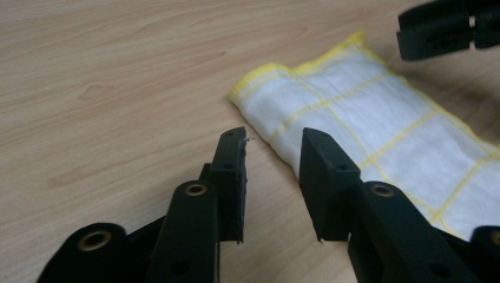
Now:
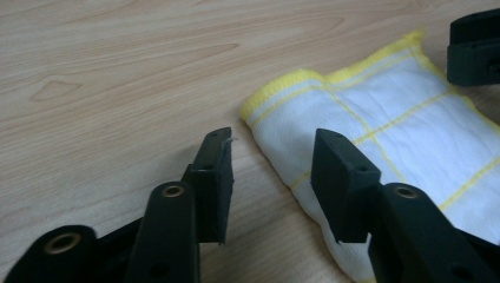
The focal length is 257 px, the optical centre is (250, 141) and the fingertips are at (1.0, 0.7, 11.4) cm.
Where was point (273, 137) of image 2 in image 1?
[253, 109]
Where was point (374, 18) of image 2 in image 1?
[331, 26]
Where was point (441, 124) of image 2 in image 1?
[380, 95]
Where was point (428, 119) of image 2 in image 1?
[370, 92]
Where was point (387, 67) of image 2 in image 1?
[339, 60]
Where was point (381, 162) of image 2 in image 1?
[333, 121]
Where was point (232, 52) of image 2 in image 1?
[221, 58]
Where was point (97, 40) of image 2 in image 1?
[120, 56]
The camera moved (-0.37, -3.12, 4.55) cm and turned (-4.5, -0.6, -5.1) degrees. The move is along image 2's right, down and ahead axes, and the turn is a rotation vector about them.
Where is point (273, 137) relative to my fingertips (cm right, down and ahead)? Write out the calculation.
Same point in image 1: (253, 109)
Lens distortion: small
With the camera's turn undone = (253, 109) rotated by (4.5, 0.6, 5.1) degrees = (260, 89)
Parallax in y = 89 - 137 = -48 px
Pixels from centre = 89 - 141 = -52 px
Depth = (focal length * move down - pixels from centre * move ahead) / parallax = (257 * (-3.12) - (-52) * 4.55) / (-48) = (-801.84 - (-236.6)) / (-48) = -565.24 / (-48) = 11.8 cm
Right of the camera = (x - centre x) * depth / focal length = (273 - 250) * 11.8 / 257 = 1.1 cm
Down from the camera = (y - centre y) * depth / focal length = (137 - 141) * 11.8 / 257 = -0.2 cm
From the fingertips = (right, down, depth) - fingertips = (1.1, -0.2, 11.8) - (1.0, 0.7, 11.4) = (0.1, -0.9, 0.4) cm
Between the fingers? maybe
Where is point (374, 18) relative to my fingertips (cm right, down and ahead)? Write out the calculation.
Same point in image 1: (331, 26)
Lens distortion: small
With the camera's turn undone = (331, 26) rotated by (4.5, 0.6, 5.1) degrees = (348, 9)
Parallax in x = 348 - 374 = -26 px
Pixels from centre = 348 - 250 = 98 px
Depth = (focal length * move right - pixels from centre * move ahead) / parallax = (257 * (-0.37) - 98 * 4.55) / (-26) = (-95.09 - 445.9) / (-26) = -540.99 / (-26) = 20.8 cm
Right of the camera ≈ 10.2 cm
Down from the camera ≈ -10.1 cm
From the fingertips = (right, down, depth) - fingertips = (10.2, -10.1, 20.8) - (1.0, 0.7, 11.4) = (9.2, -10.8, 9.4) cm
Between the fingers? no
